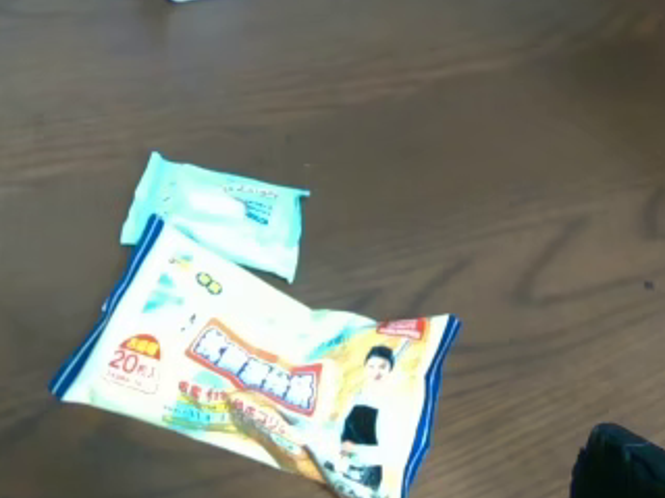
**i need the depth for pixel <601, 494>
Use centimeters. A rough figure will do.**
Depth: 9 centimeters.

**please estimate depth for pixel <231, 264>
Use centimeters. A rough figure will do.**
46 centimeters or so.

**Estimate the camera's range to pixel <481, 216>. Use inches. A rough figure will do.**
Roughly 22 inches.

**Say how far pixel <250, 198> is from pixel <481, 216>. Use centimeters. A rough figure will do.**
Straight line: 18 centimeters.

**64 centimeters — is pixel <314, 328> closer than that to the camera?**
yes

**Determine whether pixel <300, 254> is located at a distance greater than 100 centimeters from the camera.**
no

